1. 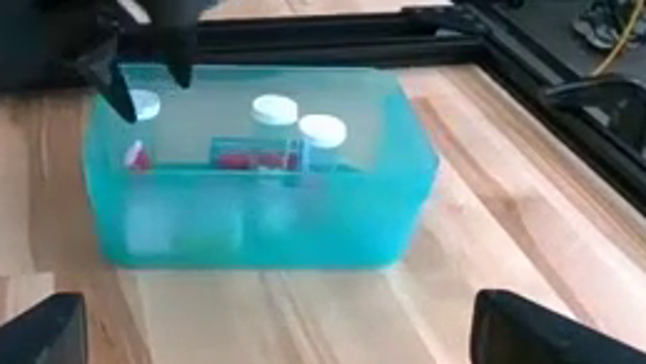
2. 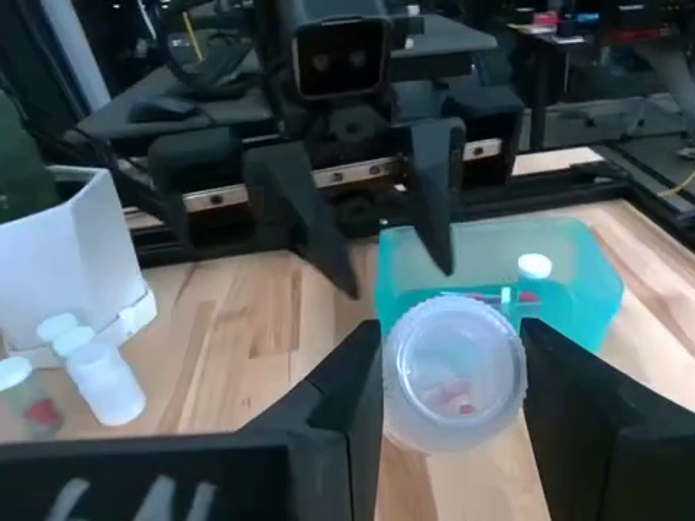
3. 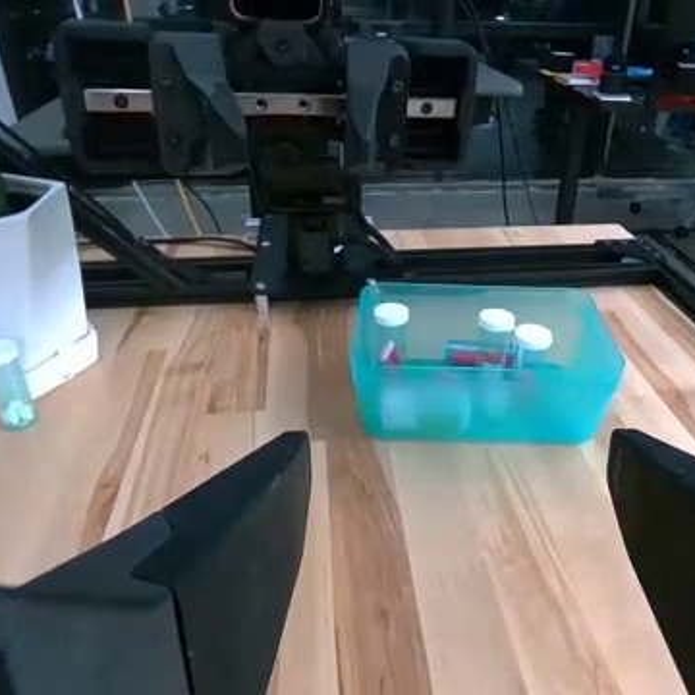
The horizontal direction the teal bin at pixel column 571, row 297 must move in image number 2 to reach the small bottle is left.
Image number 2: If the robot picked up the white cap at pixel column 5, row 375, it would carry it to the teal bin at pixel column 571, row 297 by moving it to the right in the frame.
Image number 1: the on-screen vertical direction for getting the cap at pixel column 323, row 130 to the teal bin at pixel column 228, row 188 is down
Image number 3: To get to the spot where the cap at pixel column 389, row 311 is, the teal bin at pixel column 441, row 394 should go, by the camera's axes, 3.6 centimetres to the left, 5.8 centimetres up and 5.6 centimetres forward.
